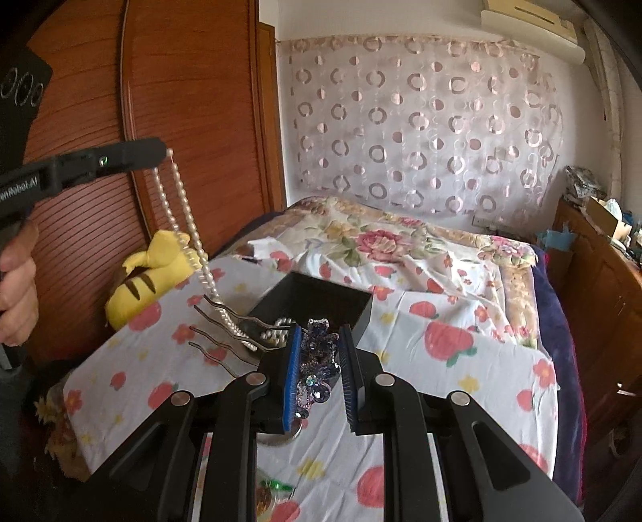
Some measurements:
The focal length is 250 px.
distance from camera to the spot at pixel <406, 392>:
7 cm
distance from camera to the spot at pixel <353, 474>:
18 cm
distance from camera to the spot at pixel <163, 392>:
25 cm
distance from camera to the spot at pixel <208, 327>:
35 cm
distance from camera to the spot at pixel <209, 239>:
106 cm
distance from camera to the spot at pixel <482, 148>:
138 cm
